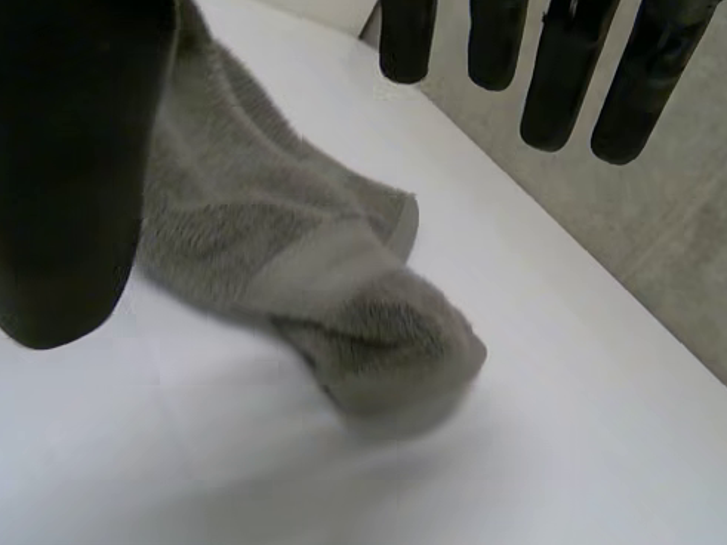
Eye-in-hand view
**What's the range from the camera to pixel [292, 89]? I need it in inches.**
24.1 inches

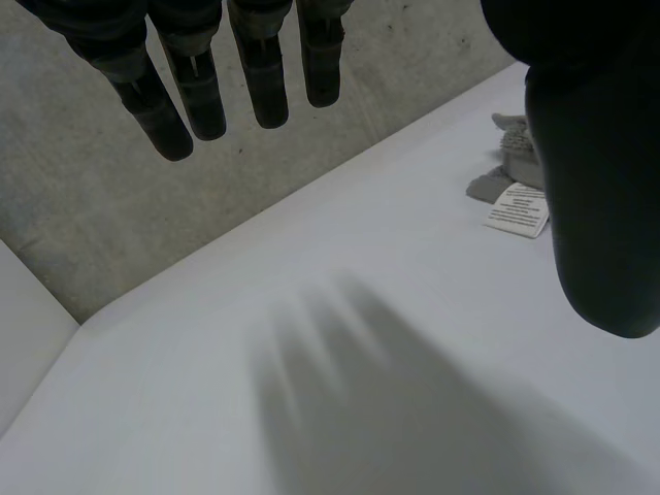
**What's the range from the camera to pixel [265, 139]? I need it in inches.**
25.3 inches

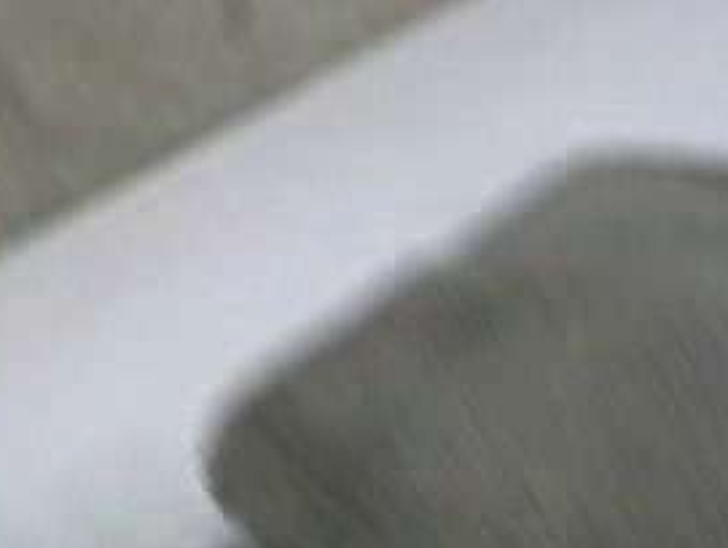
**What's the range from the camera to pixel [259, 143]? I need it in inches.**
26.7 inches

